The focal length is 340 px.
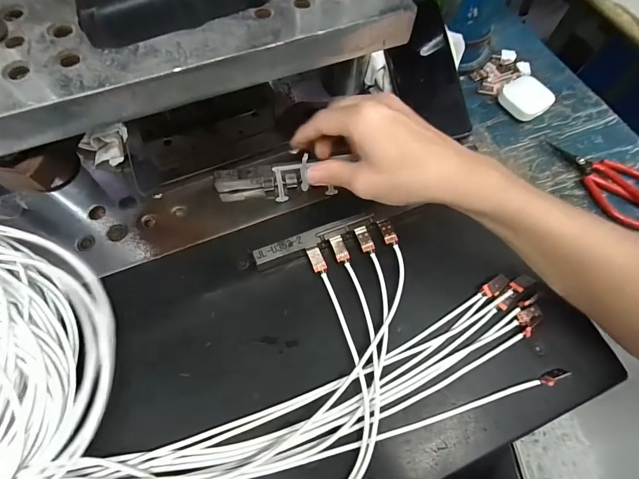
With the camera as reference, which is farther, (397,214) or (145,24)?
(397,214)

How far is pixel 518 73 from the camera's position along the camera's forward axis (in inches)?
16.54

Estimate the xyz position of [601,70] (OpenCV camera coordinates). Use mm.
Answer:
(912, -548, 1111)

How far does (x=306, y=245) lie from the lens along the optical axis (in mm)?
314

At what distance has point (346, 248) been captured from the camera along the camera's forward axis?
0.321 m

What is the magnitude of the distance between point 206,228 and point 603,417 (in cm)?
103.2

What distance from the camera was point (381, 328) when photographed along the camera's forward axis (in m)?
0.289

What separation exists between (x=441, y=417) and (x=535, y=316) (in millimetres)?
123

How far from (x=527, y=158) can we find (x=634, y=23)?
0.415 metres

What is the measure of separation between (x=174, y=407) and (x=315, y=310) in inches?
5.42

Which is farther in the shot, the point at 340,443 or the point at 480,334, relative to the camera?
the point at 480,334

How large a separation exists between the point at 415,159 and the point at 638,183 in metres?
0.298

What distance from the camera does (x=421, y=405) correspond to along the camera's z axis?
0.274 meters

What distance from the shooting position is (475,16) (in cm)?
37.7

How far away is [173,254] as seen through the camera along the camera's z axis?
0.323 metres

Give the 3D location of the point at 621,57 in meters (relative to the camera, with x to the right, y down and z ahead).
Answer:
(0.907, -0.547, 1.031)

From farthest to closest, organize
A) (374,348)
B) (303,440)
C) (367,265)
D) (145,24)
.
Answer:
(367,265) > (374,348) > (303,440) > (145,24)

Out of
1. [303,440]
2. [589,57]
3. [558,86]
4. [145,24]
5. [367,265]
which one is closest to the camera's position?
[145,24]

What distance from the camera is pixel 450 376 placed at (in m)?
0.284

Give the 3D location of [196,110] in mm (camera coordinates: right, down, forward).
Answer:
(-119, -124, 331)

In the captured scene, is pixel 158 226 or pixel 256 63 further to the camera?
pixel 158 226

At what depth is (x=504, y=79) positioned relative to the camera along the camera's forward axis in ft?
1.372

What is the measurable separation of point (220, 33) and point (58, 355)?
0.821 ft
